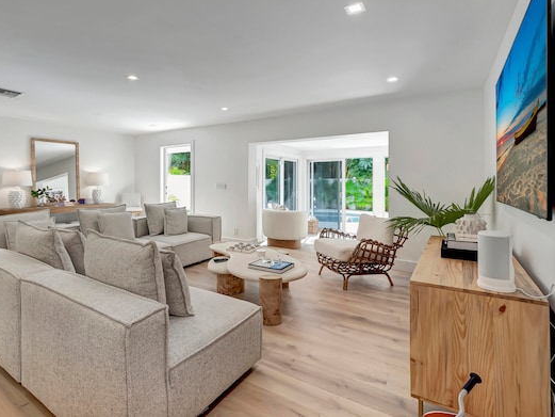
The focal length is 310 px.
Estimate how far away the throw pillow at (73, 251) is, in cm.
221.1
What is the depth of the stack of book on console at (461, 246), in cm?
201.8
